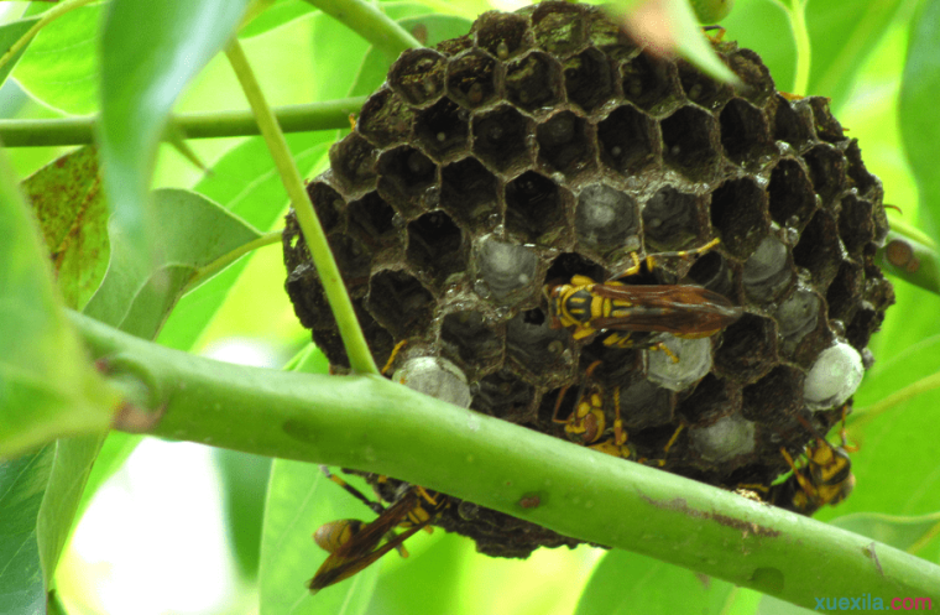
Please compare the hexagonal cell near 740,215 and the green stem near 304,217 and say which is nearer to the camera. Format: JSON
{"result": "green stem"}
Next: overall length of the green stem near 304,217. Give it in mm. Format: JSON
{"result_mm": 25}
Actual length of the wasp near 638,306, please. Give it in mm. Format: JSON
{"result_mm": 16}
